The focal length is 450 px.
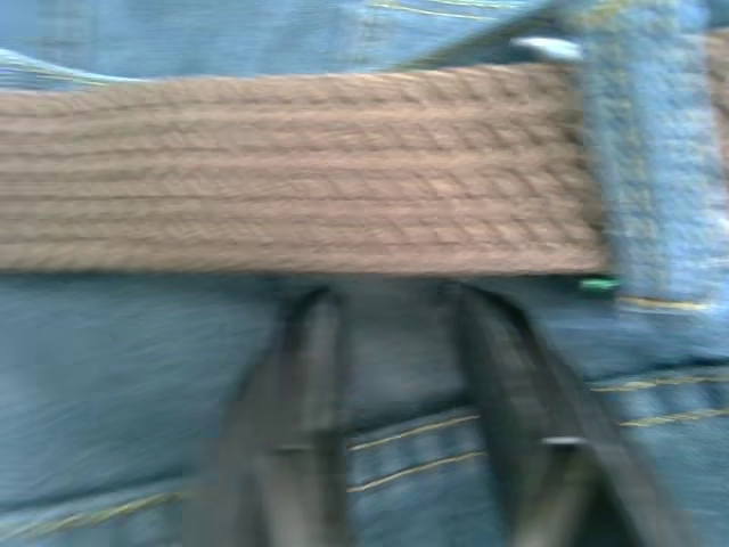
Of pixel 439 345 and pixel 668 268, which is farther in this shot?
pixel 439 345

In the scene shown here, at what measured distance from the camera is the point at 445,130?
0.080 metres

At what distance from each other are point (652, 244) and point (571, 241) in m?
0.012

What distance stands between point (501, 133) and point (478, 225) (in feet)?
0.054

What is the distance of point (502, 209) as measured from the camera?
7.8 centimetres

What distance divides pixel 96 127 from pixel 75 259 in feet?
0.091

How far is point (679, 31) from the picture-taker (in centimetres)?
6.4

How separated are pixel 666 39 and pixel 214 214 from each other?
0.079 m

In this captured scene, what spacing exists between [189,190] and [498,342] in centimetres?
6.3

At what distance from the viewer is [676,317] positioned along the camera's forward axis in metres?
0.067

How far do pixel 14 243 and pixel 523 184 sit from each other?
100 mm

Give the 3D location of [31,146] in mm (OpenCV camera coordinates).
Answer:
(-69, -26, 91)

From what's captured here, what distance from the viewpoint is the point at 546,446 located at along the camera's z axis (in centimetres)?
6.2

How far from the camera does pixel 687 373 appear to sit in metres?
0.094

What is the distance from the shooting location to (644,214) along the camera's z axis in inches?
2.68

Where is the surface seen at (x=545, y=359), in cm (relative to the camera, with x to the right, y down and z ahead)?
(2.9, 1.4, 7.2)

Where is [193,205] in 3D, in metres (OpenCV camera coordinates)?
(-0.033, -0.012, 0.084)

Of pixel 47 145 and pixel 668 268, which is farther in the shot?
pixel 47 145

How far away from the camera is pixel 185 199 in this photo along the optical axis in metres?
0.085

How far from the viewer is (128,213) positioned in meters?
0.087
